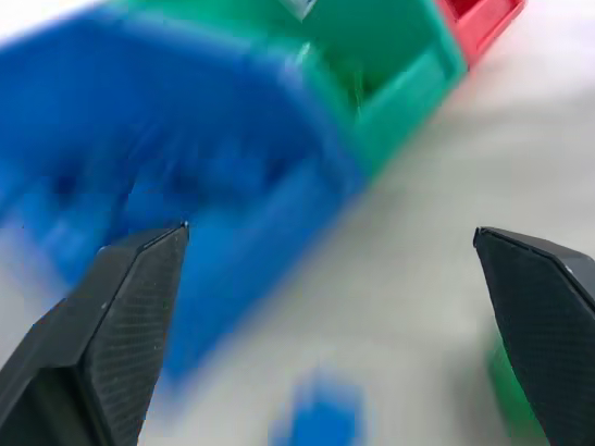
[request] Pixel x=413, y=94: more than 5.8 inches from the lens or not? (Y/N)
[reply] Y
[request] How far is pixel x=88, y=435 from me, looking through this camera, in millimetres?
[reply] 63
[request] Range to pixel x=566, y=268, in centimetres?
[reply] 7
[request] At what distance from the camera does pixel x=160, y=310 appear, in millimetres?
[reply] 83
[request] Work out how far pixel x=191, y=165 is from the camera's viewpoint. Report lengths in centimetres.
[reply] 22
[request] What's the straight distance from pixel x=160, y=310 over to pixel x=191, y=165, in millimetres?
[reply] 146
